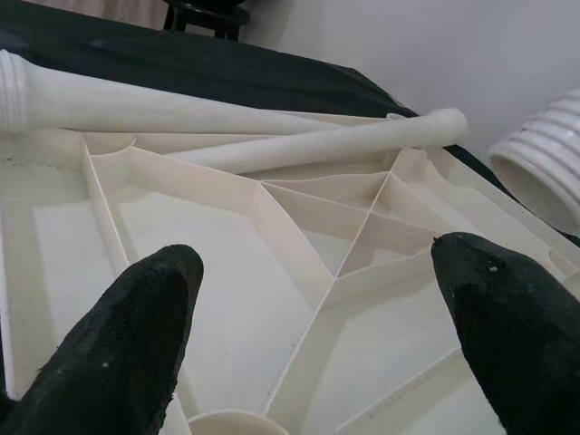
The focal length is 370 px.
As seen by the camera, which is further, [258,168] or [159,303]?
[258,168]

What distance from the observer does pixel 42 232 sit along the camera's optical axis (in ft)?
0.731

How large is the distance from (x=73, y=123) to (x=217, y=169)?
0.105 m

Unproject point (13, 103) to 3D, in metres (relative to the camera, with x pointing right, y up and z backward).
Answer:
(-0.168, 0.067, -0.219)

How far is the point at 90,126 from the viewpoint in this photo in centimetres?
25.1

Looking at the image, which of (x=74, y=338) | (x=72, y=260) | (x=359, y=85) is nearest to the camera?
(x=74, y=338)

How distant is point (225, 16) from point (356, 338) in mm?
993

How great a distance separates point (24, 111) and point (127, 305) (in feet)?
0.722

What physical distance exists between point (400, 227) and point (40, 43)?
46.8 cm

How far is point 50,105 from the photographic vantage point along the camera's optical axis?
0.760 ft

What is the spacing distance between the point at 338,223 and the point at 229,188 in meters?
0.095

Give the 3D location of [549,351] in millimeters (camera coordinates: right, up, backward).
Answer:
(42, -22, -61)

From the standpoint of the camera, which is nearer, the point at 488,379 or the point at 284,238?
the point at 488,379

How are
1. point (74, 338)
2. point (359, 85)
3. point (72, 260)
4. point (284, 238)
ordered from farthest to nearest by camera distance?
point (359, 85), point (284, 238), point (72, 260), point (74, 338)

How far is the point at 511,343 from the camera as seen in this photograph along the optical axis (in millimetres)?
68

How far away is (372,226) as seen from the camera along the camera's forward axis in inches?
12.45

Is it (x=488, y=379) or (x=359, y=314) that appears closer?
(x=488, y=379)

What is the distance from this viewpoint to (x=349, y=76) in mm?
768

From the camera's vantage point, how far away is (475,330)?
0.078 m

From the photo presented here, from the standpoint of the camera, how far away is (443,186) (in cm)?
46.9

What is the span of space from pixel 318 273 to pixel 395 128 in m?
0.243

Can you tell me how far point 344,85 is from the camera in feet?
2.370

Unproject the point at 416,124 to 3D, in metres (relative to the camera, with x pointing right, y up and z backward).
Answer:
(0.145, 0.110, -0.443)
